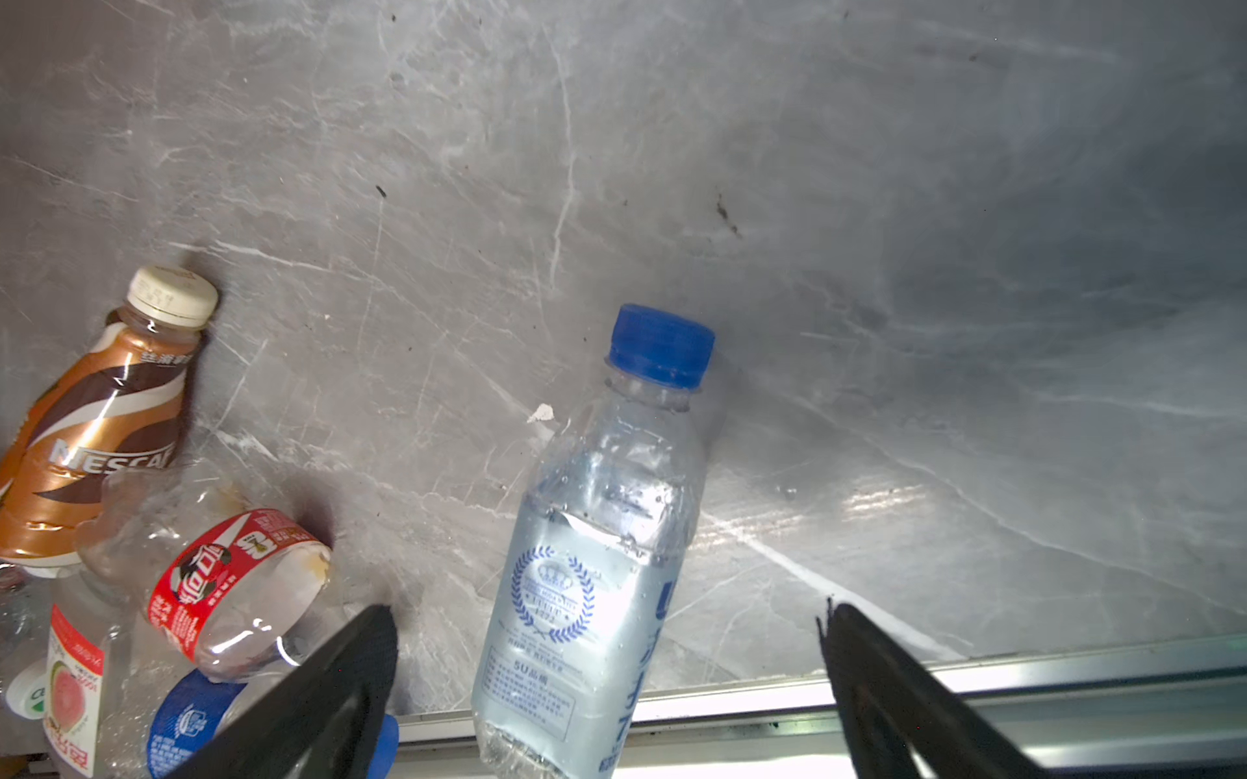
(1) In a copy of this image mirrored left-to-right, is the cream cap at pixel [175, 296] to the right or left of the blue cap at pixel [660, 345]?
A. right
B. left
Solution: A
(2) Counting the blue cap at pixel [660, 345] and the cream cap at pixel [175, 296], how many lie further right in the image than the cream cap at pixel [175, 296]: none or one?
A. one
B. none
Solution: A
